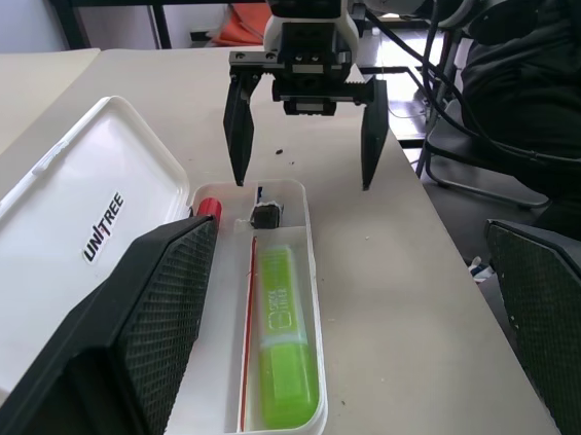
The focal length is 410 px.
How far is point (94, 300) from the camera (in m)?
0.06
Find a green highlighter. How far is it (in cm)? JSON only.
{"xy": [288, 373], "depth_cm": 19.0}
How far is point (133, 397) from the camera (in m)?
0.06
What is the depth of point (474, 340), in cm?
22.2
